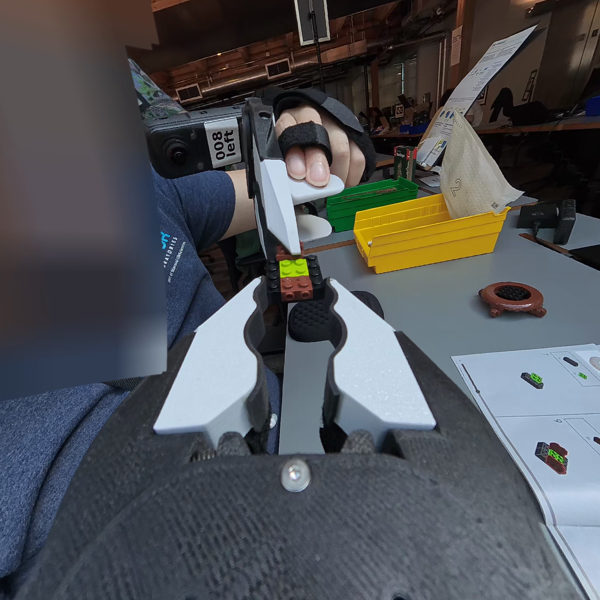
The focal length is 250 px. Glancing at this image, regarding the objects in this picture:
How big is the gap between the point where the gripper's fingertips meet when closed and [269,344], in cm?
46.9

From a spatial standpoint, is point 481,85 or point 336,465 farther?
point 481,85

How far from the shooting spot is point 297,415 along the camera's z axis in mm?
347

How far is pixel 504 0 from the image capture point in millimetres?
4608

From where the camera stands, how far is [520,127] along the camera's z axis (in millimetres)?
1976

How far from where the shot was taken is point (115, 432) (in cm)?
6.1

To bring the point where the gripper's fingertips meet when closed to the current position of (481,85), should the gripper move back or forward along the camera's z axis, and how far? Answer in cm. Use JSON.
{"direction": "forward", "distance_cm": 72.3}

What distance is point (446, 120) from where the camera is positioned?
3.394 ft

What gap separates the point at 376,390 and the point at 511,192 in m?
0.589

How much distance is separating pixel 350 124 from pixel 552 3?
7674 millimetres

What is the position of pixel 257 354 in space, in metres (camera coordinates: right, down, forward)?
(-0.015, 0.019, 0.087)

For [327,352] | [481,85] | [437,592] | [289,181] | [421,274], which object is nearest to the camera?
[437,592]

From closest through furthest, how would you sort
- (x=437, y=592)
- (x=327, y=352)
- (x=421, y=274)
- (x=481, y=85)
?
(x=437, y=592) → (x=327, y=352) → (x=421, y=274) → (x=481, y=85)

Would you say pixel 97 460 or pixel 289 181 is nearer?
pixel 97 460

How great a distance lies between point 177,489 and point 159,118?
10.34 inches

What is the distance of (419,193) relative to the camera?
1093 millimetres

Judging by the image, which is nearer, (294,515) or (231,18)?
(294,515)

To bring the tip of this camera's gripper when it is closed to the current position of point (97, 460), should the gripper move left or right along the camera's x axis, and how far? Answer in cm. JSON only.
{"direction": "left", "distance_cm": 4.4}

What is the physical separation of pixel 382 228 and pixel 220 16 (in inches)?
200.56

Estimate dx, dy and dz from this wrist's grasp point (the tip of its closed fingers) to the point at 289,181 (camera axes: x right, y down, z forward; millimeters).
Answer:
(-5, -67, 16)

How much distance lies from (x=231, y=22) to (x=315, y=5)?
9.552 feet

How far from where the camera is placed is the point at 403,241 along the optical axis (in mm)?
555

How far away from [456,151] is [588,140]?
6.491 ft

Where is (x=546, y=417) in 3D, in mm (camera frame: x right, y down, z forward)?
(270, 129, 276)

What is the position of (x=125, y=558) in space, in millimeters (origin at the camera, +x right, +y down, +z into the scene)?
(-28, 41, 40)

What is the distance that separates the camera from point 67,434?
194 millimetres

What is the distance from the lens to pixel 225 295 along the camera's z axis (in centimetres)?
236.4
